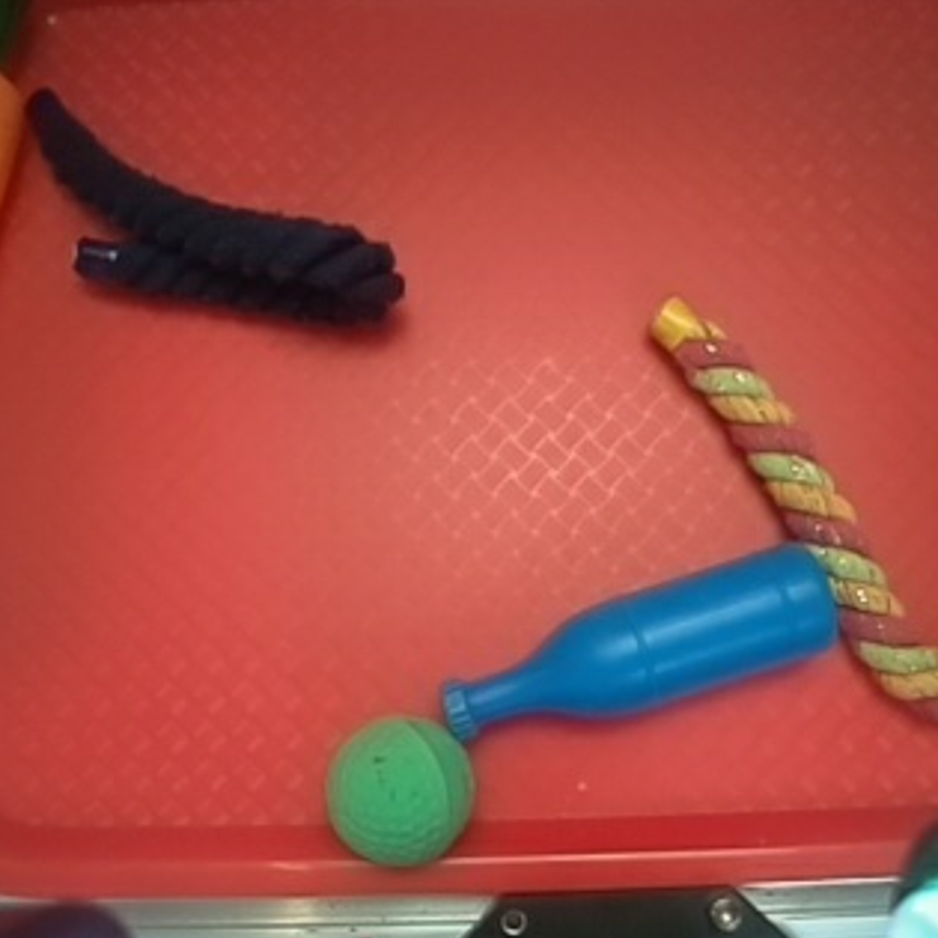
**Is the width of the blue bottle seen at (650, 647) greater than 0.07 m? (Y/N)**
N

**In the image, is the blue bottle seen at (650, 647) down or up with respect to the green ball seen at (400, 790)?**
Up

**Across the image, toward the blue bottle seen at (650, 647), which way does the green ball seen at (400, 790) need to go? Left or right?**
Right

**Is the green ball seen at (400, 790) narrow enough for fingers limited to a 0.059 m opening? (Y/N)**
Y

